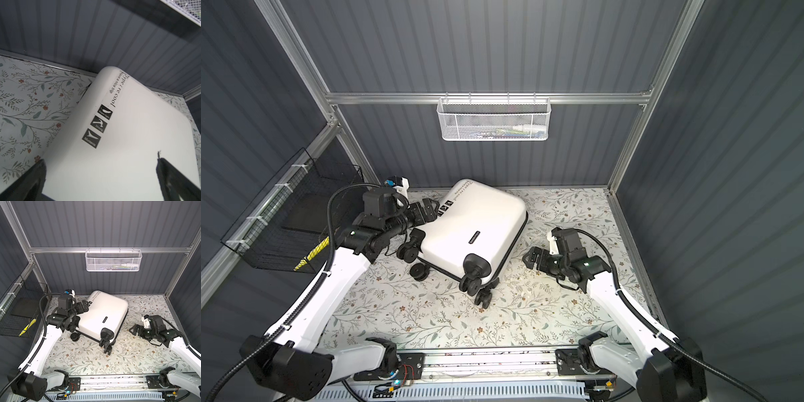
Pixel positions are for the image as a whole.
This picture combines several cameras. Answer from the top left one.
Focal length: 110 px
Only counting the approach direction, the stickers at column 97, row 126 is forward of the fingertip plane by 0.10 metres.
